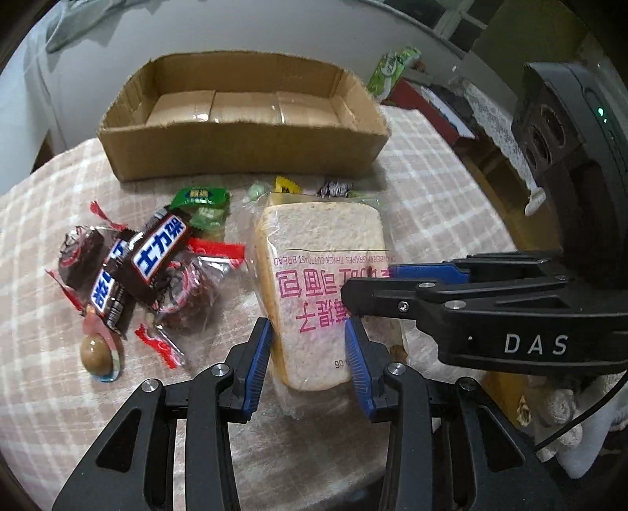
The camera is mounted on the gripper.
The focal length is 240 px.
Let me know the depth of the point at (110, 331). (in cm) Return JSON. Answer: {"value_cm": 12.0}
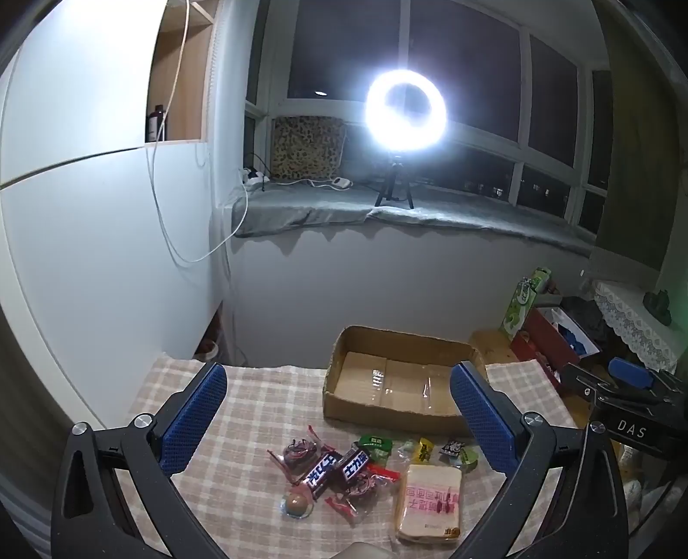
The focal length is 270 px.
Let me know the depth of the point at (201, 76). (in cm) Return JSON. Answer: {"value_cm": 49.4}
